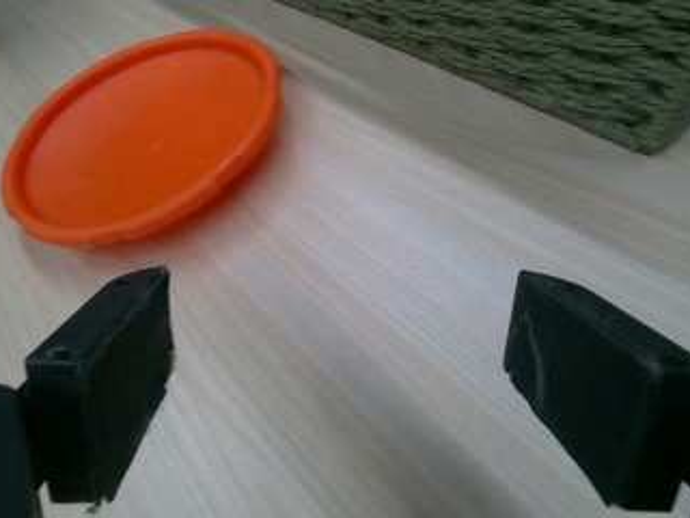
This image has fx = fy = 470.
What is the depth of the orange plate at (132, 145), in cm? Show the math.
True span ≈ 14.7 cm
Edges: (7, 206), (279, 70)
Apparent span = √((279 − 7)² + (206 − 70)²) = 304 px
Distance = focal length × true span ÷ apparent span = 470 × 14.7 ÷ 304 = 22.7 cm
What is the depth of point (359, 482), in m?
0.143
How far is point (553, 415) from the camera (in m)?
0.082
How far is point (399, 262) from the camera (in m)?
0.176
